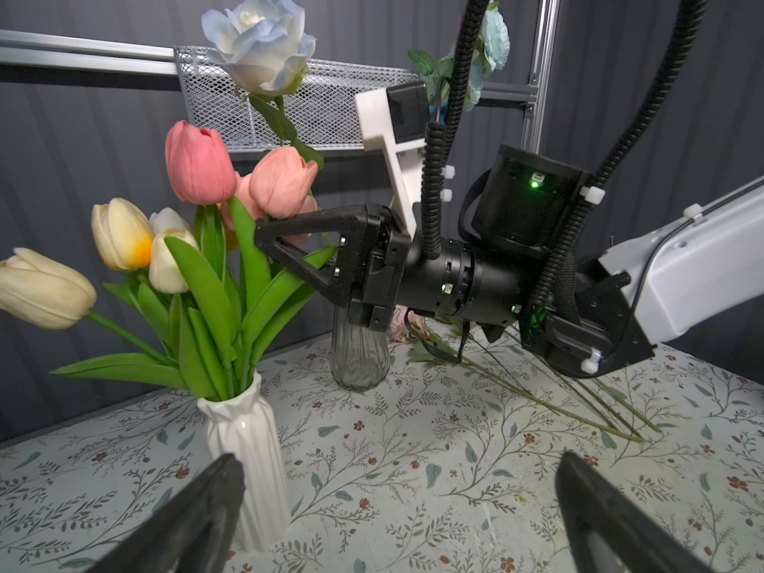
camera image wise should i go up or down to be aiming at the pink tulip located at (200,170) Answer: up
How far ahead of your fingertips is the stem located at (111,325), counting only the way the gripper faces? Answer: 4.7 inches
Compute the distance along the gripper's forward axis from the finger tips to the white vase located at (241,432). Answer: 5.1 inches
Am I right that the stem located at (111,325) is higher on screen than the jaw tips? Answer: yes
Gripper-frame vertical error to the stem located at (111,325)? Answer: down by 1.2 inches
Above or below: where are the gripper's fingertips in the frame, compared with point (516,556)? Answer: above
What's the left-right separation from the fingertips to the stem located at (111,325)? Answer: left by 7.5 inches
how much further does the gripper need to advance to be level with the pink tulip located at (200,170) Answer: 6.5 inches
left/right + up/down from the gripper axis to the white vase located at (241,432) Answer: left by 5.2 inches, then down by 5.6 inches
